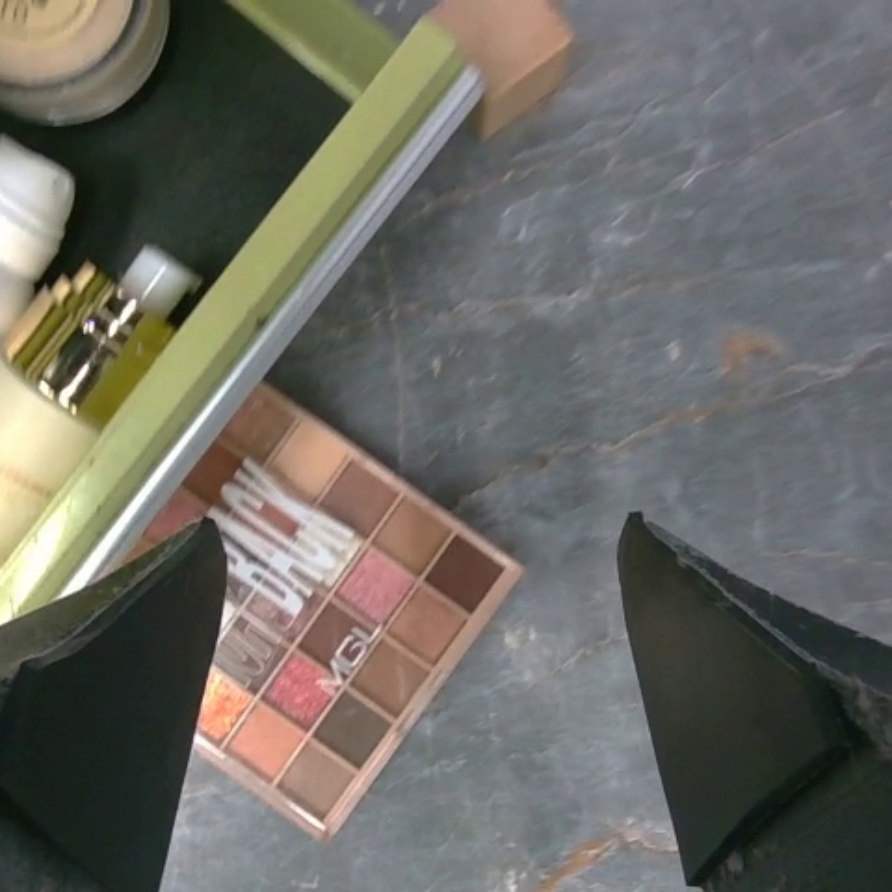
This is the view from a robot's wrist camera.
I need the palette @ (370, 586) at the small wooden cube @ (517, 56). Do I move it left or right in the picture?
Right
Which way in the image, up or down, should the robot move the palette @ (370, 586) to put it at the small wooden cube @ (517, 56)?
Up
